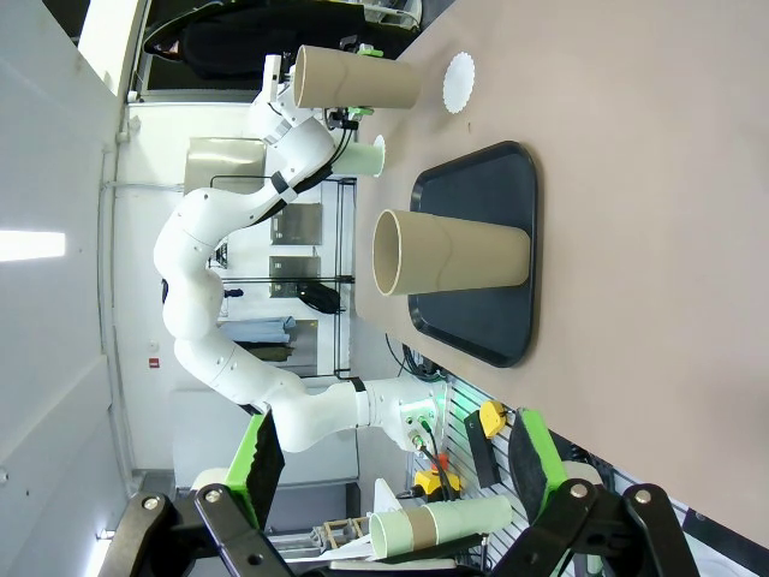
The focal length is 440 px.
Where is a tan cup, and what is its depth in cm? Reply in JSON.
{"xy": [425, 253], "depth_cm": 39.8}
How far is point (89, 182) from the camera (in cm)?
302.3
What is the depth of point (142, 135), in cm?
356.7
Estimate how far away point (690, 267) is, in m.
0.269
